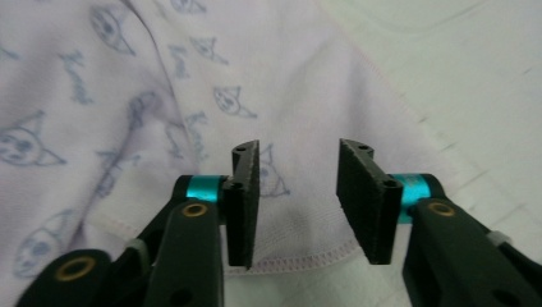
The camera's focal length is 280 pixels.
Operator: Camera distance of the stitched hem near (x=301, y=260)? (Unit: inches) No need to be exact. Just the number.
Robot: 5
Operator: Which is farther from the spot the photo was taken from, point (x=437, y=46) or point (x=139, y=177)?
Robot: point (x=437, y=46)
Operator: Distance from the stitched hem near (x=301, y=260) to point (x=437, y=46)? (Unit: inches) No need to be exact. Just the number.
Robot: 6
